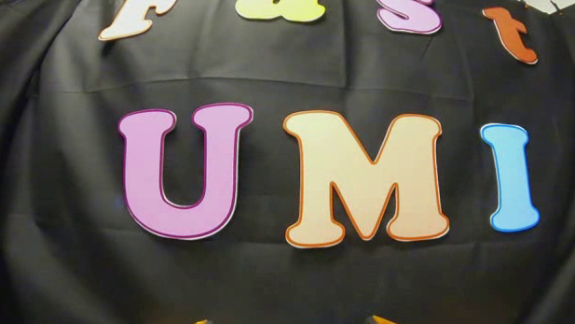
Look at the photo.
The distance between the lens and the black cloth wall at [294, 285] is 0.523 m.
The distance of pixel [226, 153] from the black cloth wall at [294, 285] is about 0.316 m.
The estimated depth of pixel [454, 163] from the camera is 0.557 m.
The camera is separated from pixel [308, 27] by 0.668 m.
The camera depth at pixel [426, 309] is 0.493 m.
